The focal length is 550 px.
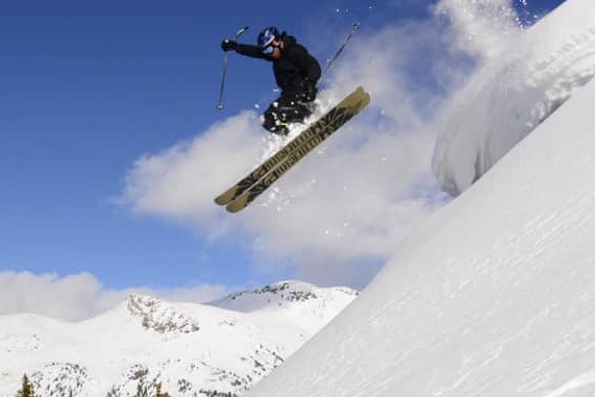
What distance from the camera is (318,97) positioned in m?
16.6

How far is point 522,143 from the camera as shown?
14.9 metres

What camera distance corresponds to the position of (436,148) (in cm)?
2251

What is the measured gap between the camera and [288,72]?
15.2 m

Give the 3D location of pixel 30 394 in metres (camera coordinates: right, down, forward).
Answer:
(-23.11, 16.90, 45.97)

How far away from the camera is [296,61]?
49.4 ft

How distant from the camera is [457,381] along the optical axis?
185 inches

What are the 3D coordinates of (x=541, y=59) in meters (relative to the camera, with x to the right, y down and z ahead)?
(7.36, -4.22, 17.14)

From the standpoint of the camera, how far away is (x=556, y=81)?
1683 cm

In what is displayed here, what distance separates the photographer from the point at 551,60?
16.9 m

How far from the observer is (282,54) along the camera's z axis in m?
15.0
